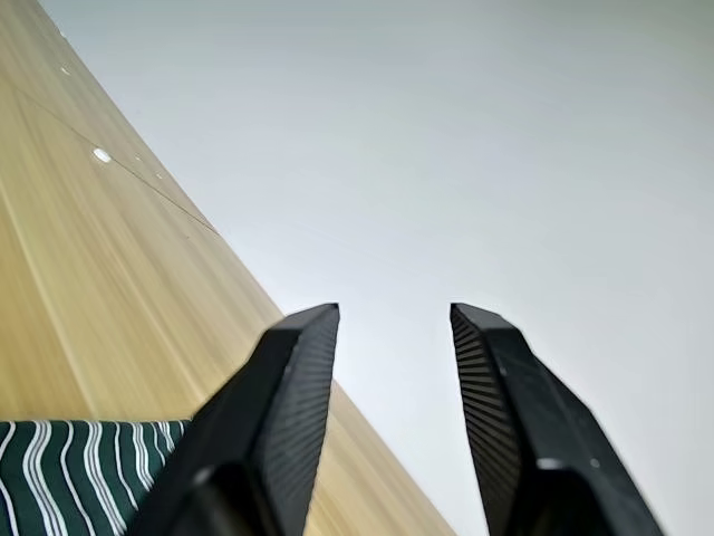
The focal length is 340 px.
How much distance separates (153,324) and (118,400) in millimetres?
104

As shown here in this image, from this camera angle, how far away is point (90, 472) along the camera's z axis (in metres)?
0.20

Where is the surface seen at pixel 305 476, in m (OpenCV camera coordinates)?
(-0.012, 0.039, 0.071)

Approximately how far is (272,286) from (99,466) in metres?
0.47

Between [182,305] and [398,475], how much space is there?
44.0cm

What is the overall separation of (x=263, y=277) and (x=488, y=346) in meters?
0.64

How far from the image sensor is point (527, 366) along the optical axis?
65 millimetres

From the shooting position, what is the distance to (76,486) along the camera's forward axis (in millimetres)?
193

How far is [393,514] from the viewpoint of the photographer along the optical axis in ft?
1.62

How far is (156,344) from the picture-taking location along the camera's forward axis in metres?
0.34

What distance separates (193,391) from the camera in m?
0.34

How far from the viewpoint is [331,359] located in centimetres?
9.1

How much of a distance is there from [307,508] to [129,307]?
35.3cm

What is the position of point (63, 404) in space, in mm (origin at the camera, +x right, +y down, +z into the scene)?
(-206, 80, 233)

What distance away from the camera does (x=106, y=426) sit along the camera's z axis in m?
0.23

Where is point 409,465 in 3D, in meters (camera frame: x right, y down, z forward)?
(0.089, 0.314, 0.609)

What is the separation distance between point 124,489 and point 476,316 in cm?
25.4

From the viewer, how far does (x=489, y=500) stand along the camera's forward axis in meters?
0.07
